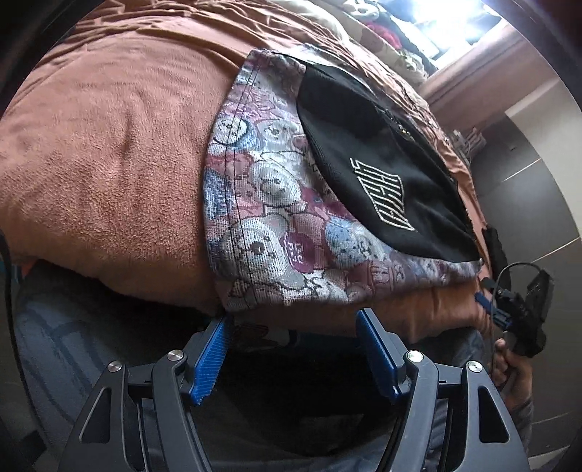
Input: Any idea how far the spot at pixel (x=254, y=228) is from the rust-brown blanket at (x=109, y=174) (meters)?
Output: 0.087m
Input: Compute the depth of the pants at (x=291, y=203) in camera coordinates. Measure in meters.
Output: 0.127m
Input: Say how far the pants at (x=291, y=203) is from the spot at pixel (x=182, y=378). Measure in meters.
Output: 0.104m
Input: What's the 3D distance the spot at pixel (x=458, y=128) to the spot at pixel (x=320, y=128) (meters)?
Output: 1.941m
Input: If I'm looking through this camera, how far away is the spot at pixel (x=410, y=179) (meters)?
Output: 0.245m
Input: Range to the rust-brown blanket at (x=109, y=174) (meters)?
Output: 0.083m
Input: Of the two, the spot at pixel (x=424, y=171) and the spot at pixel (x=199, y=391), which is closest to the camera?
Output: the spot at pixel (x=199, y=391)
